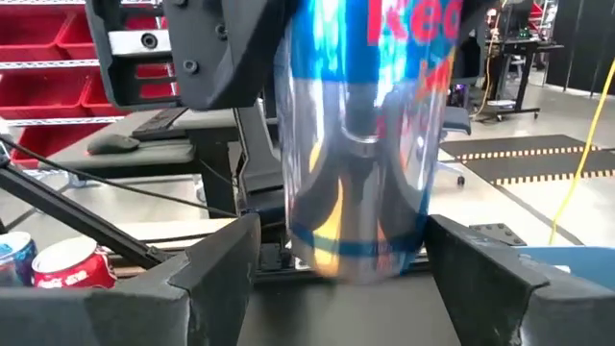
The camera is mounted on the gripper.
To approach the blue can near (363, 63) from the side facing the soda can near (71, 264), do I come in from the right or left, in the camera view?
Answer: left
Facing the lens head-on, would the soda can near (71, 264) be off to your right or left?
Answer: right
